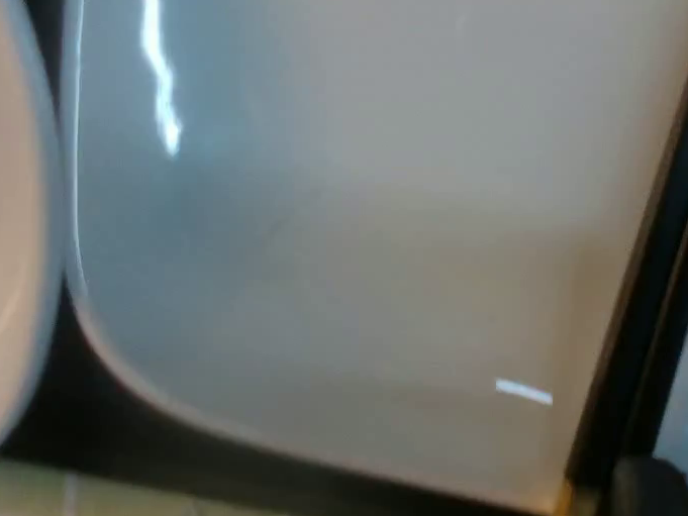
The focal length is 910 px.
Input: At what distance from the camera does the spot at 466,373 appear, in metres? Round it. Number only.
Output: 0.19
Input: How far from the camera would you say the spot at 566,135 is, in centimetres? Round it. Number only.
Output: 17
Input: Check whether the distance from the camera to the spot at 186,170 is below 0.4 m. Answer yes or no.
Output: yes
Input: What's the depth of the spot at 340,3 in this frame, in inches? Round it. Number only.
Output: 7
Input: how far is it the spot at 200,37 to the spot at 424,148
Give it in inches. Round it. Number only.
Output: 2
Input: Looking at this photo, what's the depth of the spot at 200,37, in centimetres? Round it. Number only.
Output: 18
